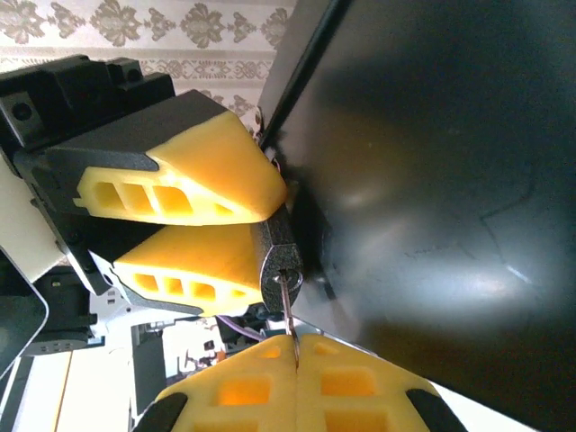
<question>Is point (183, 402) or point (123, 299) the nearer one?</question>
<answer>point (183, 402)</answer>
<question>point (256, 45) or point (296, 391) nearer to camera</question>
<answer>point (296, 391)</answer>
<question>please estimate depth for point (140, 172)
Answer in millimeters. Just the number.</question>
<answer>108</answer>
<question>farther from camera: point (220, 173) than point (123, 283)?</question>
<answer>Nope</answer>
<question>How far apart, point to point, are point (140, 172) and point (296, 391) (millimeters)? Just the number.</question>
<answer>80</answer>
<question>What is the true 3D distance from point (123, 283) to point (220, 173) (millimeters)? Just the number.</question>
<answer>75</answer>
